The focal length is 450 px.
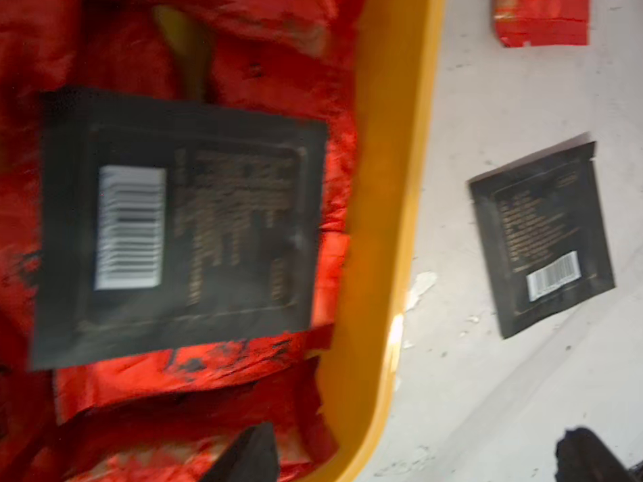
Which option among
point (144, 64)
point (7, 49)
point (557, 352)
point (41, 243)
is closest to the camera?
point (7, 49)

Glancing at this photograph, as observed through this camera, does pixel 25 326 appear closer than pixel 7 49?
No

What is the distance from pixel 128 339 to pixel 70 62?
3.13 inches

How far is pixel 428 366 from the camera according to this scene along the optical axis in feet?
0.810

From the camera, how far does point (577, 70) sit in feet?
0.719

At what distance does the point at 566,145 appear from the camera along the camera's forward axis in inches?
9.01

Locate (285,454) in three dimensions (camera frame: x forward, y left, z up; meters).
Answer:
(0.179, 0.010, -0.071)

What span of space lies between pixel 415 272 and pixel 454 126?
73mm

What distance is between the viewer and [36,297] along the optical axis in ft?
0.503

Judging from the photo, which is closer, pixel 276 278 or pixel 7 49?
pixel 7 49

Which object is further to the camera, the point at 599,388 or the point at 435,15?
the point at 599,388

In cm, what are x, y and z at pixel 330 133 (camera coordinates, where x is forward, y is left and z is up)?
(18.3, -0.5, 4.0)

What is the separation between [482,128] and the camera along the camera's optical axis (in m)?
0.220

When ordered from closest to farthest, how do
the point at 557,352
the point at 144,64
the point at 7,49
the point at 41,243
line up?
the point at 7,49 → the point at 41,243 → the point at 144,64 → the point at 557,352

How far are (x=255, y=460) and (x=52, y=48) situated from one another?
111 mm

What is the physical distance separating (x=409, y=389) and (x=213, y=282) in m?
0.130

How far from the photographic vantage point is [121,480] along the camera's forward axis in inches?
6.84

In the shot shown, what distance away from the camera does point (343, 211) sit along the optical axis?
0.635 ft

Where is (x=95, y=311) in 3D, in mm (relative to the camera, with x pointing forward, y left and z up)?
(159, 65, -19)

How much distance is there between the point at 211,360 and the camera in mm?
187

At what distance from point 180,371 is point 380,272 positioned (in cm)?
8.0

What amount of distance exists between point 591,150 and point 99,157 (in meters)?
0.228

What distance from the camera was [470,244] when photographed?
23.4 cm
